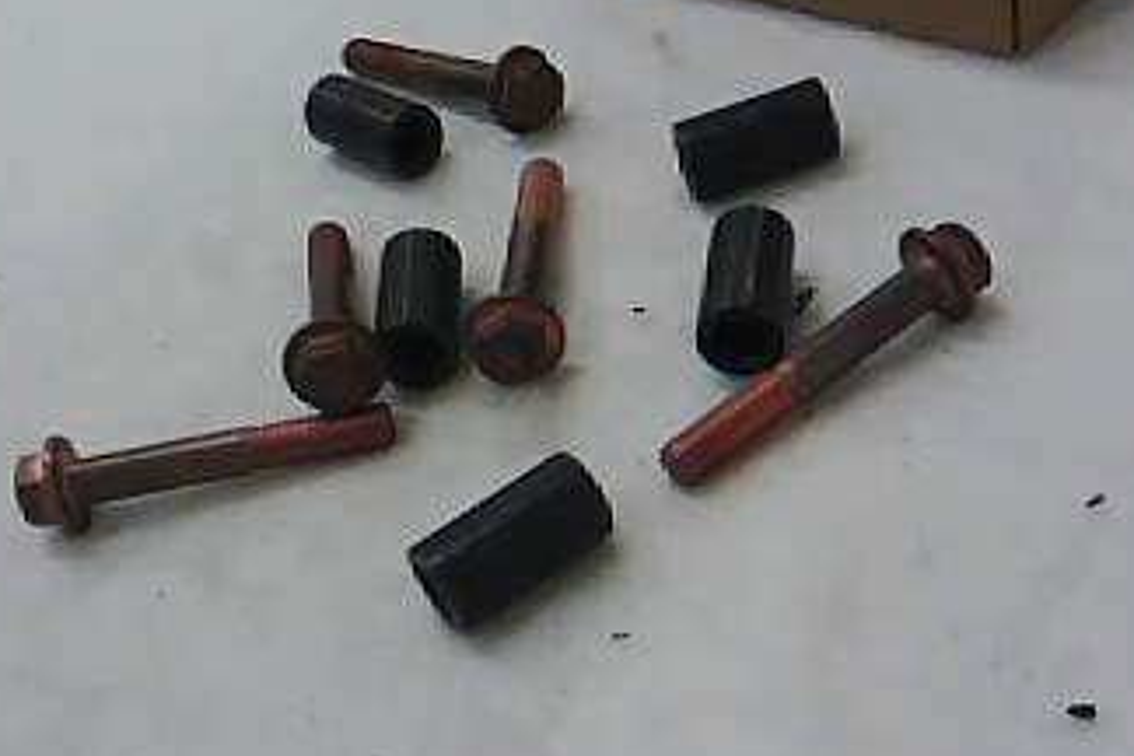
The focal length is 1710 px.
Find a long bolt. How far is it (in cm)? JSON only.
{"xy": [946, 264], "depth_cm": 33.0}
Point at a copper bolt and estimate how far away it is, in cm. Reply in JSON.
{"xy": [519, 334], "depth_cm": 34.3}
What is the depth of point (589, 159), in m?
0.408
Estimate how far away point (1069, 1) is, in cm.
40.3
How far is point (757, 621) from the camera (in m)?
0.295
